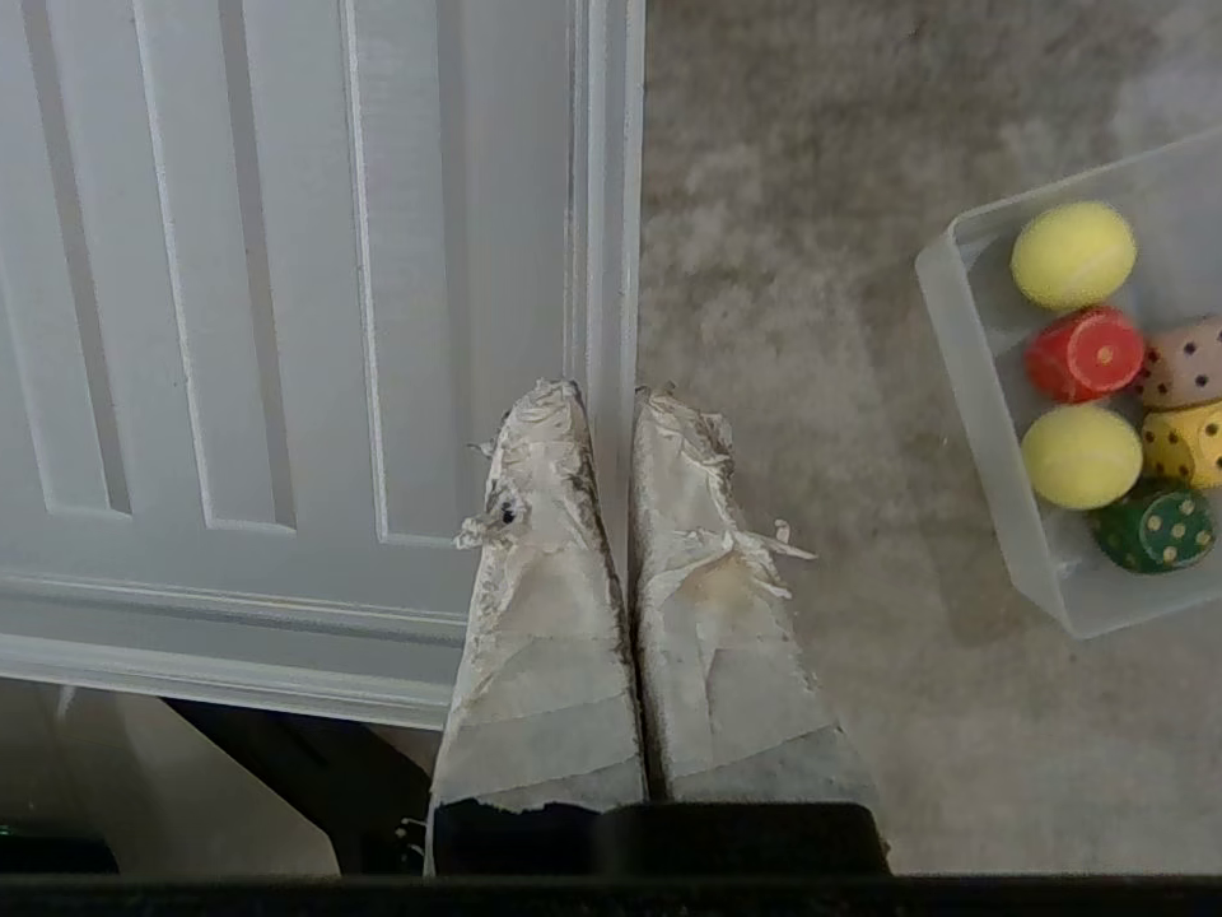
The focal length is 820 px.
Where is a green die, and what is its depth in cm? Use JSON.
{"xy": [1156, 526], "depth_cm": 50.1}
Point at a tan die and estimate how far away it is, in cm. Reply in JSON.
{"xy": [1194, 362], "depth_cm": 49.2}
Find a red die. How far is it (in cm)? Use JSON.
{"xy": [1087, 355], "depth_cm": 49.6}
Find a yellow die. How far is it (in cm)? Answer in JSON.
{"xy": [1207, 441], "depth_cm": 49.4}
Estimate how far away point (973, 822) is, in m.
0.568
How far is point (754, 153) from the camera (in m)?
0.552
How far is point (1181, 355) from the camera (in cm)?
49.2
